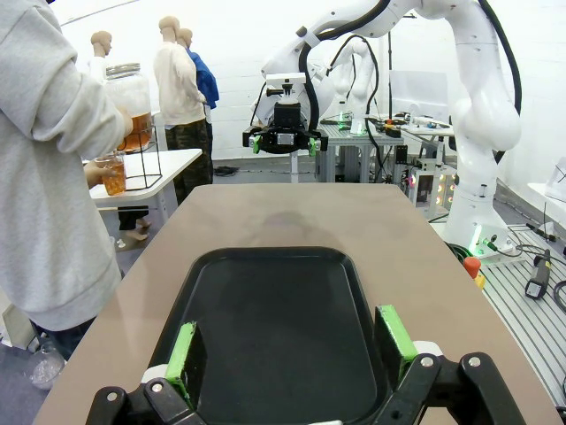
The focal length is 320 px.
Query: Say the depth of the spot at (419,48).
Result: roughly 3.062 m
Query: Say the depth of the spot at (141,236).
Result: roughly 2.307 m
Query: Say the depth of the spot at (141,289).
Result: roughly 0.463 m
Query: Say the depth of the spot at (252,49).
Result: roughly 3.116 m
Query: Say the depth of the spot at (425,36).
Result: roughly 2.987 m
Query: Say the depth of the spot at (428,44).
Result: roughly 3.029 m
